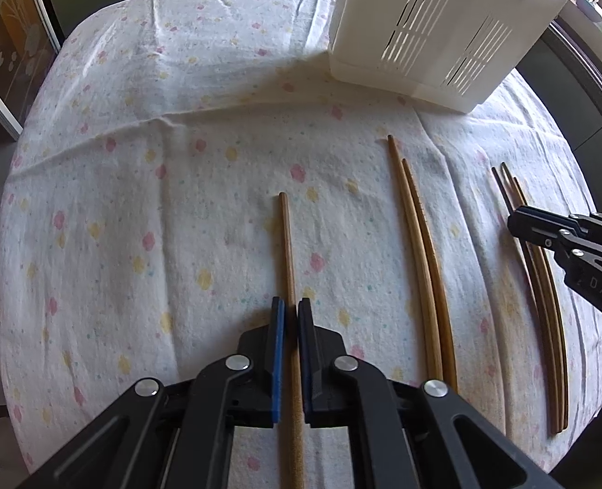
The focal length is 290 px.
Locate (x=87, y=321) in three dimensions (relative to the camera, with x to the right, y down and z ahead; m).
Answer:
(-0.104, 0.039, 0.110)

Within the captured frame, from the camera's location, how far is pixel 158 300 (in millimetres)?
120

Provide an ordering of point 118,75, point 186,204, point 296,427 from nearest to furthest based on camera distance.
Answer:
point 296,427
point 186,204
point 118,75

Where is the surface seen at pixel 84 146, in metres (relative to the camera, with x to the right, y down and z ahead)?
(-0.136, -0.061, 0.136)

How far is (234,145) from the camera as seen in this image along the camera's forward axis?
5.98 inches

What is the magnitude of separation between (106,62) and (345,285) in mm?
251

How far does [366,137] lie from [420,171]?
1.60 inches

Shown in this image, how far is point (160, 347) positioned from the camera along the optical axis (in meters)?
0.114

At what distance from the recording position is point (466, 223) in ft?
0.534

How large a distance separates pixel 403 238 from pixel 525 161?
18.0cm

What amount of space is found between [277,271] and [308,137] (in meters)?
0.082

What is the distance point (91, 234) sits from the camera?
0.123m

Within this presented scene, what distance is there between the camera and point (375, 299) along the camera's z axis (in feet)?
0.453

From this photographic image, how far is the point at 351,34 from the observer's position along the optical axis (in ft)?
0.473

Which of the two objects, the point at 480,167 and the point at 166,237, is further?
the point at 480,167

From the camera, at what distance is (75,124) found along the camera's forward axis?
140 mm

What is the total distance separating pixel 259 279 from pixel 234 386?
64 millimetres

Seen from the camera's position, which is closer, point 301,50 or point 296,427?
point 296,427

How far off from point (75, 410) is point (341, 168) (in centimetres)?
19.7

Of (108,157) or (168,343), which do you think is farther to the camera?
(108,157)

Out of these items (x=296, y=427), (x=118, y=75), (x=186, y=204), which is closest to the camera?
(x=296, y=427)

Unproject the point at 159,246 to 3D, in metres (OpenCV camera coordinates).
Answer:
(-0.069, 0.001, 0.128)

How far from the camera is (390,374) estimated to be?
12.8 centimetres
